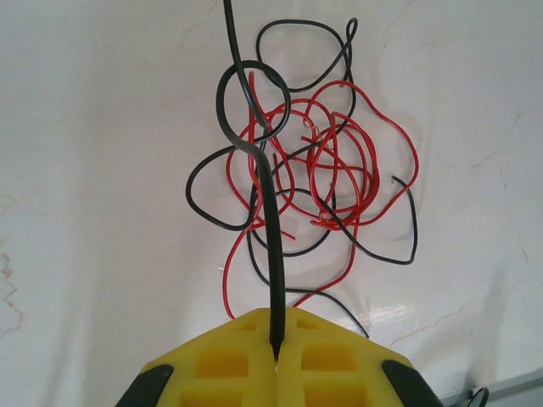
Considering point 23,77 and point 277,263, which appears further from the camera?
point 23,77

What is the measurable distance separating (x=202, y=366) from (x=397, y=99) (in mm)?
317

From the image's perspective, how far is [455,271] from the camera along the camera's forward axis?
32.6cm

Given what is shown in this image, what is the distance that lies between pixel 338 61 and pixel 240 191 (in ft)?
0.496

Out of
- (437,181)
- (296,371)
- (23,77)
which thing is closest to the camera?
(296,371)

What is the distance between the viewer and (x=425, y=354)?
0.318m

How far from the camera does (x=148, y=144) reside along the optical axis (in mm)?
278

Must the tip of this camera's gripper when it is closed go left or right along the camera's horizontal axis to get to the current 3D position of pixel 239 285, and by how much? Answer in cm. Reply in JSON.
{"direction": "left", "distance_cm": 2.9}

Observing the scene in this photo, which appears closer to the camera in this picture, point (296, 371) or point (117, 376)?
point (296, 371)

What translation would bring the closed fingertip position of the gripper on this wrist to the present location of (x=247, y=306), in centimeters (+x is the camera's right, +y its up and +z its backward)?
(-2.3, -5.5, -19.5)

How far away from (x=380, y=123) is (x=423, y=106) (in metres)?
0.050

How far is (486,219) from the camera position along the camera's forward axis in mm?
334

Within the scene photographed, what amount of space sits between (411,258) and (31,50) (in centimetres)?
37.2

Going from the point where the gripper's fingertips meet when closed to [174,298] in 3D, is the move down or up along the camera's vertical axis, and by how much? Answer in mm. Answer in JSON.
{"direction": "down", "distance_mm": 45}

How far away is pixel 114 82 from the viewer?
0.900 ft

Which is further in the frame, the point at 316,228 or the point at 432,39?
the point at 432,39

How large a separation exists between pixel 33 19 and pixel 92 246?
187 mm

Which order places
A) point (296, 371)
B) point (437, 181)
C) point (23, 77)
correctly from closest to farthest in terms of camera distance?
point (296, 371) < point (23, 77) < point (437, 181)

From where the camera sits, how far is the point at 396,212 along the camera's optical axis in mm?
317

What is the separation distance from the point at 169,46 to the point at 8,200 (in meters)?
0.179

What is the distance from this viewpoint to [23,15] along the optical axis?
0.864ft

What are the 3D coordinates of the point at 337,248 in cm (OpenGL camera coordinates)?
(5.9, -4.2, -30.5)

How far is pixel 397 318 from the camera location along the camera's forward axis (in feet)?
1.029

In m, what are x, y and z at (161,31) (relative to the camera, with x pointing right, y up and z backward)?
(-0.094, 0.146, -0.282)

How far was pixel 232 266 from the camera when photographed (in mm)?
287

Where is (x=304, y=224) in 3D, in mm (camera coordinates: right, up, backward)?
(29, -19, -300)

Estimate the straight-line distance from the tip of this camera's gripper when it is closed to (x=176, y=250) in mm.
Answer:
203
